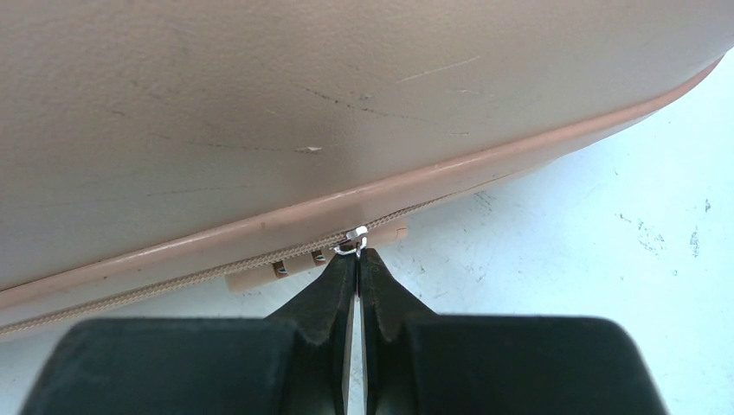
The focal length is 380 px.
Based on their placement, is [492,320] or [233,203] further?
[233,203]

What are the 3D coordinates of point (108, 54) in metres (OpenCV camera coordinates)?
(-0.034, -0.020, 0.049)

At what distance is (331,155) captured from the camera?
8.4cm

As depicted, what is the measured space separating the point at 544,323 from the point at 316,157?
0.060 m

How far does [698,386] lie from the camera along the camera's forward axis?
0.232 m

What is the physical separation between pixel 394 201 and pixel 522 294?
16.9 cm

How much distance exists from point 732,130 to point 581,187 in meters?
0.139

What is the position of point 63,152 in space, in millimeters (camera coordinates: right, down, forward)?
(-49, -9, 61)

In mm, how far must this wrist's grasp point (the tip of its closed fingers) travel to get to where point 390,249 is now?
96

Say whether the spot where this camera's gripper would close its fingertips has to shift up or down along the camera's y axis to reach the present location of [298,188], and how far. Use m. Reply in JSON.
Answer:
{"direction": "up", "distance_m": 0.023}

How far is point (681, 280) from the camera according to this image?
9.86 inches

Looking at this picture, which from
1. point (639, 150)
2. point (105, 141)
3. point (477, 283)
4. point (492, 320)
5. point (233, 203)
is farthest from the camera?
point (639, 150)

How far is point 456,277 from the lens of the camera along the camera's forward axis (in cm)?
24.1

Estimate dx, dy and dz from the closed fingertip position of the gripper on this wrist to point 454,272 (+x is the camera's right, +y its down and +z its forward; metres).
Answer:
(0.061, 0.024, 0.092)

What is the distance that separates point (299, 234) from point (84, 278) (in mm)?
58

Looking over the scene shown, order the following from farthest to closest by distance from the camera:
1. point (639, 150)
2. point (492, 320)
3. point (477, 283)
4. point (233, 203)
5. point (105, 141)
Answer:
point (639, 150), point (477, 283), point (233, 203), point (105, 141), point (492, 320)

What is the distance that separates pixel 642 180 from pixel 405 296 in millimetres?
261

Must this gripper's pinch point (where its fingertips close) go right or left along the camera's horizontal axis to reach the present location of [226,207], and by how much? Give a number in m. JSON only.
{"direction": "left", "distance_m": 0.030}

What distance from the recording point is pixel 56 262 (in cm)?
9.0

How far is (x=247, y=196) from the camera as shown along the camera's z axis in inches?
3.46

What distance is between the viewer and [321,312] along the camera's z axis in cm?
8.2

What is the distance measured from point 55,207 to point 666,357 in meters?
0.316

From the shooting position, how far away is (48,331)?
0.703ft

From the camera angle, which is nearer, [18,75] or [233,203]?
[18,75]

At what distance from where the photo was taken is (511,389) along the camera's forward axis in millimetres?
30

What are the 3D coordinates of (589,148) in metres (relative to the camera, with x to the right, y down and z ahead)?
(0.165, -0.043, 0.272)

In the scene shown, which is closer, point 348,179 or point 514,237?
point 348,179
